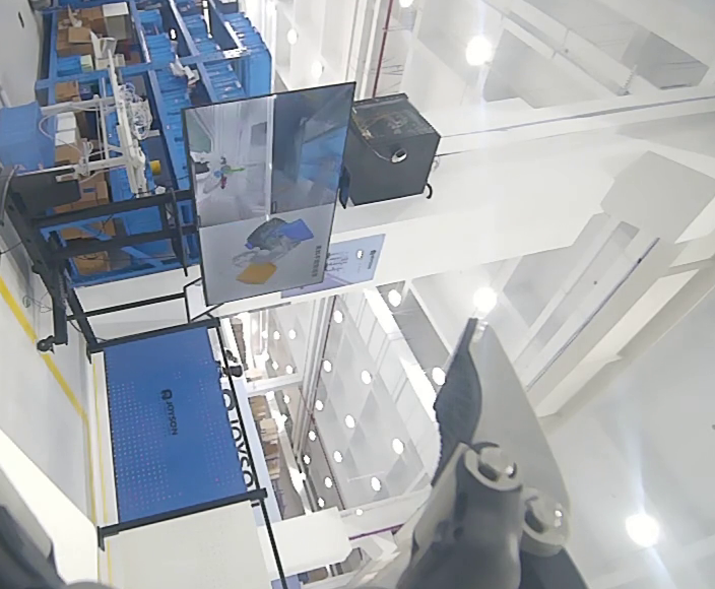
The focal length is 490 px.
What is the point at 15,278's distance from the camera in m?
2.281

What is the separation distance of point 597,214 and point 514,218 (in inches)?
39.23

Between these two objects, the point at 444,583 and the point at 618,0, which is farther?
the point at 618,0

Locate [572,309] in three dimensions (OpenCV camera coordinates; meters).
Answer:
(1.980, 0.144, 5.154)

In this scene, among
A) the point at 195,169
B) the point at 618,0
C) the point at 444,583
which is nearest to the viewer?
the point at 444,583

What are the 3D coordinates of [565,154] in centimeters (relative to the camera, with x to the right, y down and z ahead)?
(163.7, -112.1, 440.4)

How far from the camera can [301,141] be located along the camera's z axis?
8.346 ft

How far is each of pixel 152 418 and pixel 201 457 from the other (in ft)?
1.599

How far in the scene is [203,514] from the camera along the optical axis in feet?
9.899

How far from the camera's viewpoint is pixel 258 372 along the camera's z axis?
617.1cm

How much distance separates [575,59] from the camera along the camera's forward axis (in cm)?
451.3

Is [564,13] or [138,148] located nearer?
[138,148]

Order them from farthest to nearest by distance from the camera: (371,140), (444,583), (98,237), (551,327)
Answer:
(551,327) → (371,140) → (98,237) → (444,583)

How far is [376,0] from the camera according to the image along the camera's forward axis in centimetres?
508.9

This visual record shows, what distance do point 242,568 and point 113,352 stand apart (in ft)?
6.422

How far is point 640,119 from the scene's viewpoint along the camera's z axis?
4.623 metres

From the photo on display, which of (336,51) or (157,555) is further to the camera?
(336,51)

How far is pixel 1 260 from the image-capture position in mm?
2125

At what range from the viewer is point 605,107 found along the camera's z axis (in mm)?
4479

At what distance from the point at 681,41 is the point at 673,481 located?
3.701 meters

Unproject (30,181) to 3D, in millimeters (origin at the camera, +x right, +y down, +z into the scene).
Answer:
(-1583, -572, 2104)

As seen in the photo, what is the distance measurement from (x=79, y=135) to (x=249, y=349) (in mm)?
3703

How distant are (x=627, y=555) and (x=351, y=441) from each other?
10.387ft
